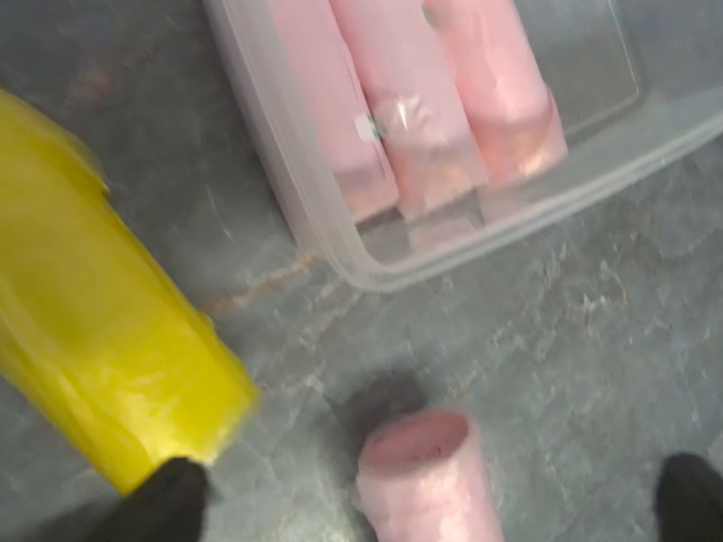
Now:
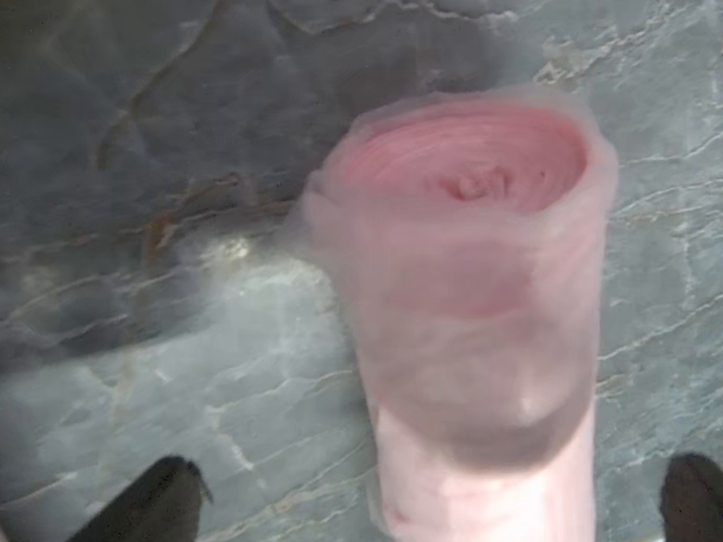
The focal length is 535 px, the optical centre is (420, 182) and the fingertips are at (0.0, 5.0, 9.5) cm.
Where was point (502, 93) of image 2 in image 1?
[430, 407]
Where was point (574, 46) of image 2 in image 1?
[459, 376]
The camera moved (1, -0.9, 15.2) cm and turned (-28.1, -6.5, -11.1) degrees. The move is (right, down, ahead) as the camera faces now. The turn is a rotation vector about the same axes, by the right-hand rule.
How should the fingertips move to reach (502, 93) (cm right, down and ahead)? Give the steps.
In image 1: (430, 407)
Lens distortion: small, but non-square pixels can throw off triangulation
Estimated depth ≈ 12.5 cm
Right of the camera = (x - centre x) · depth / focal length = (502 - 420) · 12.5 / 535 = 1.9 cm
Down from the camera = (y - centre y) · depth / focal length = (93 - 182) · 12.5 / 535 = -2.1 cm
Offset = (right, down, depth) - fingertips = (1.9, -2.1, 12.5) - (0.0, 5.0, 9.5) = (1.9, -7.1, 3.0) cm
Between the fingers? no
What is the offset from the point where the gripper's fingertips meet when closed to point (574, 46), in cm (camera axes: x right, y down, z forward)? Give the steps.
In image 1: (459, 376)
Lens distortion: small, but non-square pixels can throw off triangulation
Estimated depth ≈ 12.8 cm
Right of the camera ≈ 3.7 cm
Down from the camera ≈ -3.0 cm
Offset = (right, down, depth) - fingertips = (3.7, -3.0, 12.8) - (0.0, 5.0, 9.5) = (3.7, -8.0, 3.3) cm
Between the fingers? no
